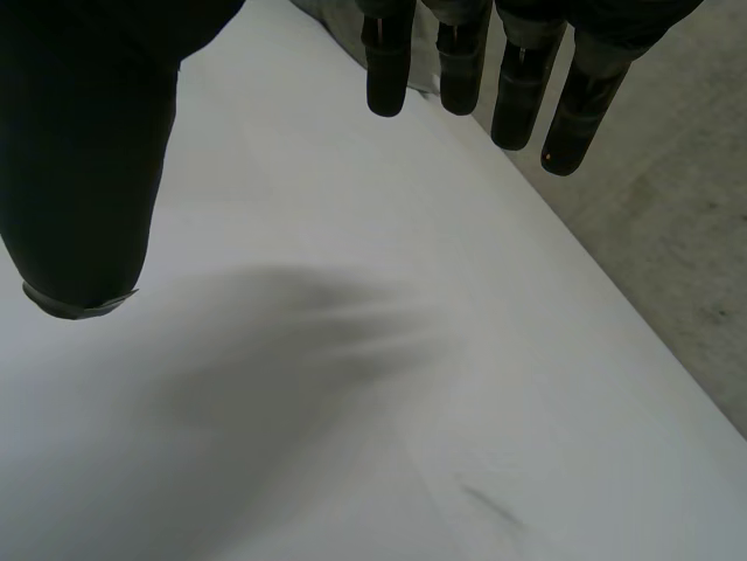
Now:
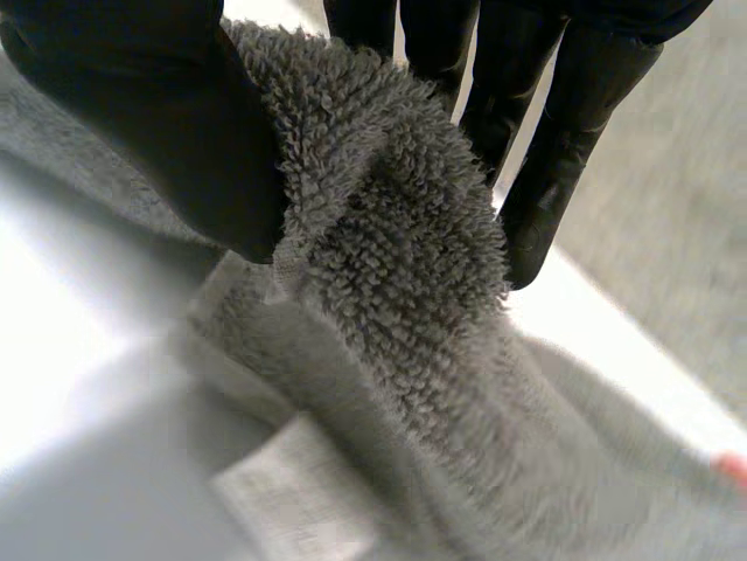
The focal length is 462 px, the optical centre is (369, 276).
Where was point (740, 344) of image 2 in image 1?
out of view
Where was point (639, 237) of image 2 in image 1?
out of view
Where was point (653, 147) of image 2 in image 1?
out of view
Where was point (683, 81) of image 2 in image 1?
out of view
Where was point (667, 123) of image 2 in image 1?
out of view
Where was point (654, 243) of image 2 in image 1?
out of view
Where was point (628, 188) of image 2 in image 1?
out of view
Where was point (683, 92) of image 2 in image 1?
out of view
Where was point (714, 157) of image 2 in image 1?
out of view
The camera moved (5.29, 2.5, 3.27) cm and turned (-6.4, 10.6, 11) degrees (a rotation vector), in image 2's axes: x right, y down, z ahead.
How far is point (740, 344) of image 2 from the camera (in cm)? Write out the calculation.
Same point in image 1: out of view, so can't triangulate
Depth: about 55.4 cm
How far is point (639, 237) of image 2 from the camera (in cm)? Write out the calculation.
Same point in image 1: out of view, so can't triangulate
Depth: about 58.5 cm
